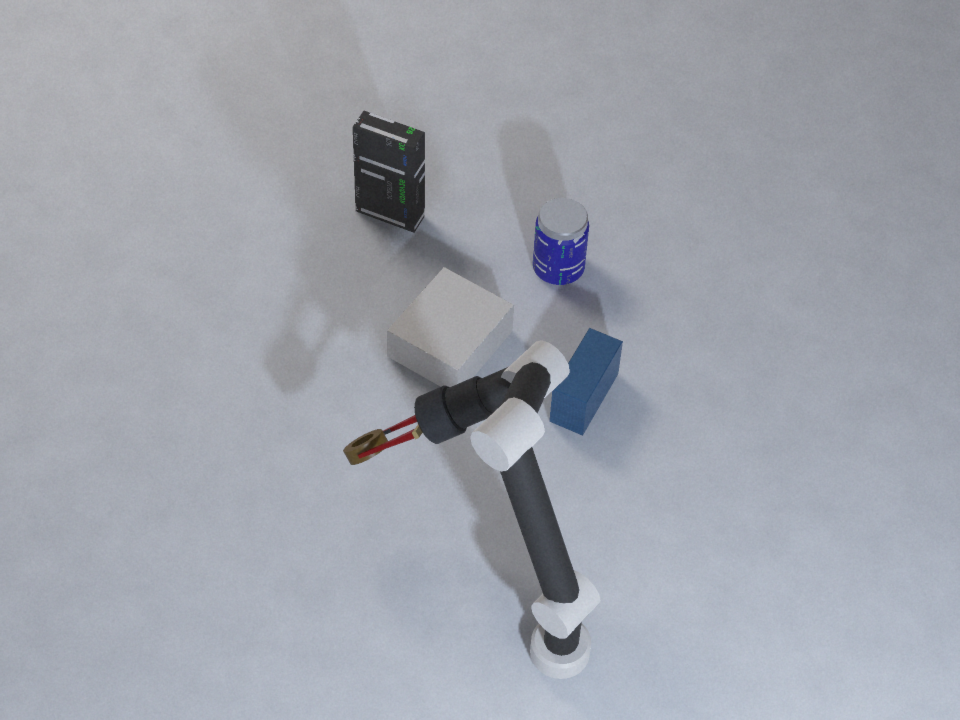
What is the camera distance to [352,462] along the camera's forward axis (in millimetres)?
2475

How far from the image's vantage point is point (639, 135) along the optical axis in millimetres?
3004

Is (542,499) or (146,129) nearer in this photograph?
(542,499)

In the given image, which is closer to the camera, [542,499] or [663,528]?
[542,499]

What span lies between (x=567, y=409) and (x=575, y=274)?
0.832 feet

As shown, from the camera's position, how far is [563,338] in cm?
277.0

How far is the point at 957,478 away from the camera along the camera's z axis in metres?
2.647

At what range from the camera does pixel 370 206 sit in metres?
2.874

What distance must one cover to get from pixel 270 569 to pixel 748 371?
71.9 cm

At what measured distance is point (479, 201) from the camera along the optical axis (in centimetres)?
291.7

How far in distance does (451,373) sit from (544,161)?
45.2 cm

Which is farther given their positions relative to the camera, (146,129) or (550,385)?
(146,129)

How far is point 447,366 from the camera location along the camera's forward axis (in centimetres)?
266.6

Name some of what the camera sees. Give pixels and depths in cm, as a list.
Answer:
- jar (560, 241): 274.8 cm
- block (586, 381): 263.0 cm

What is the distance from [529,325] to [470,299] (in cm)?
10.4

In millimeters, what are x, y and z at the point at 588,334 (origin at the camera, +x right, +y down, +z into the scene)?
(147, -34, 2677)

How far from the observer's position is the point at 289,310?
109.70 inches

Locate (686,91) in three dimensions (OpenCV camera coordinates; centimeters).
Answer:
(31.9, -41.5, 306.2)
